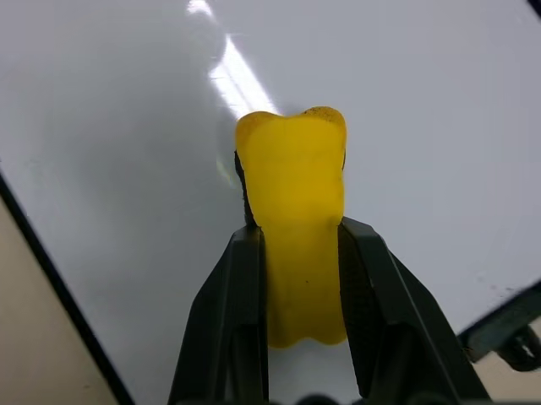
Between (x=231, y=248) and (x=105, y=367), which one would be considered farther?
(x=105, y=367)

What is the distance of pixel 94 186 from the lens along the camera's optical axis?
12.1cm

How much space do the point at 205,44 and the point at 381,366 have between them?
0.394 ft

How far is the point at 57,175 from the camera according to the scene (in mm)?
121

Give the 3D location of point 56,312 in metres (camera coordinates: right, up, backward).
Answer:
(-0.076, -0.040, -0.119)

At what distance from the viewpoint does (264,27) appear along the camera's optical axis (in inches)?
5.01

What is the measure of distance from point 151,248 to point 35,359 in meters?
0.053

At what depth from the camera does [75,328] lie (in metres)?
0.120

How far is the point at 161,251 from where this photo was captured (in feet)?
0.393

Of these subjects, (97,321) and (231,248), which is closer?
(231,248)

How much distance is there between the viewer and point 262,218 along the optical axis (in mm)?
95

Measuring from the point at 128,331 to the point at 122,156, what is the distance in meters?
0.063

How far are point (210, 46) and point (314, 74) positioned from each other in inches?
1.61

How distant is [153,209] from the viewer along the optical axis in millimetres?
121

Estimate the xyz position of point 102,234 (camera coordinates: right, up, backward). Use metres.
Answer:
(-0.059, -0.012, -0.120)

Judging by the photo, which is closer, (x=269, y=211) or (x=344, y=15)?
(x=269, y=211)

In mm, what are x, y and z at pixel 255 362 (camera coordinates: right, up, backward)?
(-2, -31, -64)

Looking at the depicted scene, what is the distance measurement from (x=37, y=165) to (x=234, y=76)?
0.261 ft

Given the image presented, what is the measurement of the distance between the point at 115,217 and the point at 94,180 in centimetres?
1.6

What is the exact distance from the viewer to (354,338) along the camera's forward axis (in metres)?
0.080

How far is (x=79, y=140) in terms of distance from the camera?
0.122 metres
